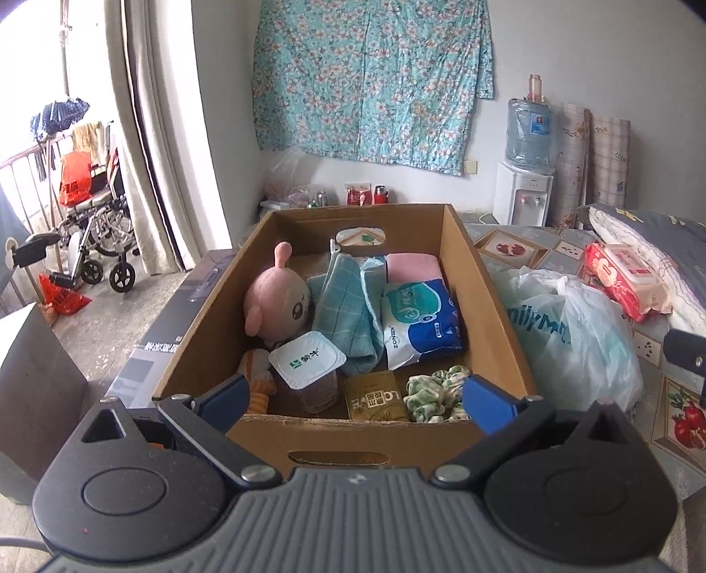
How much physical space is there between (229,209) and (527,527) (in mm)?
1782

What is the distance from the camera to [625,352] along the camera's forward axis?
0.237 meters

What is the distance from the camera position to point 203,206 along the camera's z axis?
5.019ft

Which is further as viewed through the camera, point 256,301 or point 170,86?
point 170,86

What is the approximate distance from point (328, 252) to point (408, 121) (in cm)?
150.0

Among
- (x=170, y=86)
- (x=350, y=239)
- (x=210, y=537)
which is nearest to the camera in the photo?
(x=210, y=537)

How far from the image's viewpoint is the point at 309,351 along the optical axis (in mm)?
359

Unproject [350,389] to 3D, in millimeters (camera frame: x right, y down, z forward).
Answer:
(-9, 96, 357)

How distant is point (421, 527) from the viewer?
0.151 ft

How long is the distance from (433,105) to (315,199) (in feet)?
2.955

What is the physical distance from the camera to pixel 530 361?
0.303 metres

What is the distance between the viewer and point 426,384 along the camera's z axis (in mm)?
328

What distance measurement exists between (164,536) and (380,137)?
1993mm

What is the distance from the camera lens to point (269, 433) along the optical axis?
243mm

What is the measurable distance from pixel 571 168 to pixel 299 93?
64.43 inches

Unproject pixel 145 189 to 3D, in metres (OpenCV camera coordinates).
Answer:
(-1.061, -0.564, 1.343)

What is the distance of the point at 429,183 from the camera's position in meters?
1.904

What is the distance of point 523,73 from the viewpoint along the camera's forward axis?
1382 millimetres

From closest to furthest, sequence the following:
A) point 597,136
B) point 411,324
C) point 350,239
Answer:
point 411,324 → point 350,239 → point 597,136

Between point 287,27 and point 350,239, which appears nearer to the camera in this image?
point 350,239

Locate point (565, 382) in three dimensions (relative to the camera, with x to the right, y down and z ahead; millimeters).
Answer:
(194, 76, 262)

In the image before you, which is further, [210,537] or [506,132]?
[506,132]

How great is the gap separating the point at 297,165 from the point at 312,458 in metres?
1.884
